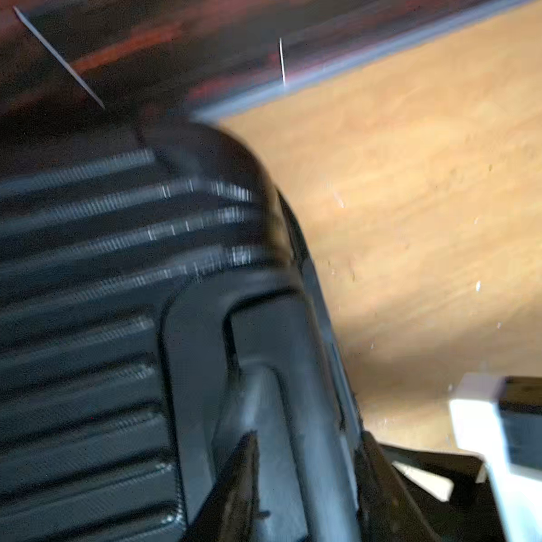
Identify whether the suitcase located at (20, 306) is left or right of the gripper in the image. left
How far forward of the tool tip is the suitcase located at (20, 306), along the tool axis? 5.5 cm
